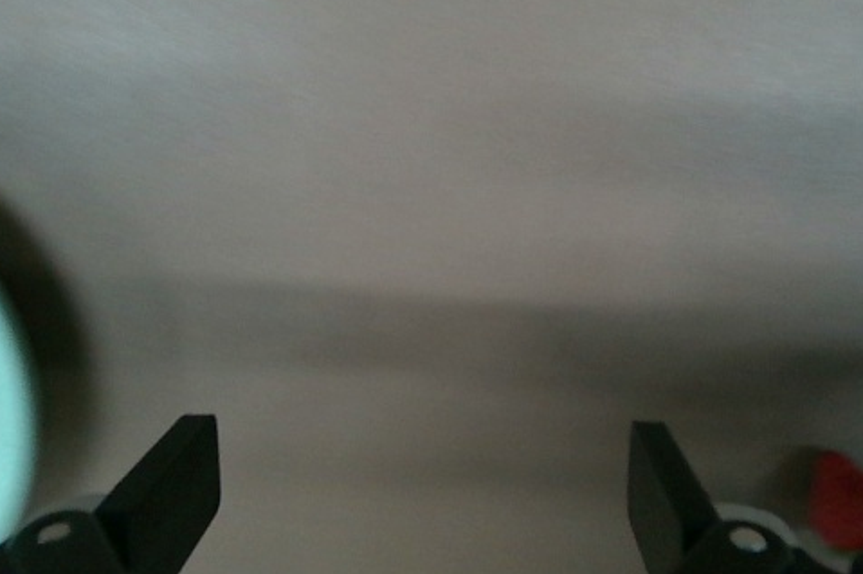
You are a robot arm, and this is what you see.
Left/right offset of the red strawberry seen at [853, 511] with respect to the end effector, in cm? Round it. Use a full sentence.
The left-right offset of the red strawberry seen at [853, 511] with respect to the end effector is 15 cm right.
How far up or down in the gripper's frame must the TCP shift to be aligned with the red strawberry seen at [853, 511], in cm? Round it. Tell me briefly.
It's 6 cm down in the gripper's frame.
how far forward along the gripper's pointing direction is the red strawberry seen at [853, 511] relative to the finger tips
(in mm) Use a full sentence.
For the fingertips to be even with the red strawberry seen at [853, 511], the arm must advance 86 mm.
